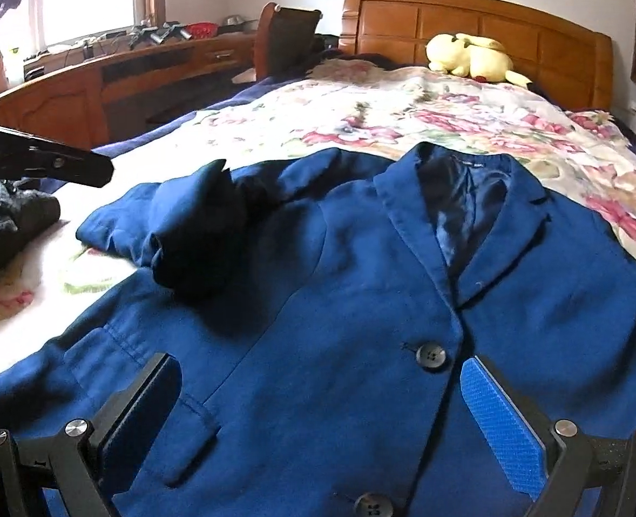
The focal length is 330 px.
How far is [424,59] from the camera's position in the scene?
1406 mm

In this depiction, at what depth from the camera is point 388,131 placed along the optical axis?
0.64 m

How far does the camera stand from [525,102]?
0.99 m

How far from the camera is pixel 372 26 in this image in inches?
57.00

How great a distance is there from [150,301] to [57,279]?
15.0 centimetres

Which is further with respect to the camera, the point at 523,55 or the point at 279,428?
the point at 523,55

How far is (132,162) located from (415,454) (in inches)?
24.21

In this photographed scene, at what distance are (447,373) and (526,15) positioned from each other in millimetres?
1817

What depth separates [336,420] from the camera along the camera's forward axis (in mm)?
168

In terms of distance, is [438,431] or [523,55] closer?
[438,431]

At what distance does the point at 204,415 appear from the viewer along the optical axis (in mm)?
166

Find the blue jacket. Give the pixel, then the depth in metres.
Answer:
[323,380], 0.190 metres

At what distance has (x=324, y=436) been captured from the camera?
15.9 centimetres

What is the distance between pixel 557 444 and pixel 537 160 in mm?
638

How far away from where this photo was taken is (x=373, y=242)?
29.9 cm

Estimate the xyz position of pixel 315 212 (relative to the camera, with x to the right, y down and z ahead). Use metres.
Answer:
(-0.003, -0.046, 0.337)

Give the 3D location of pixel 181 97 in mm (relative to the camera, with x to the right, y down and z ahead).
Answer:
(-619, -733, 1313)

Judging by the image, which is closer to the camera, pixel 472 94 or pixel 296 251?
pixel 296 251
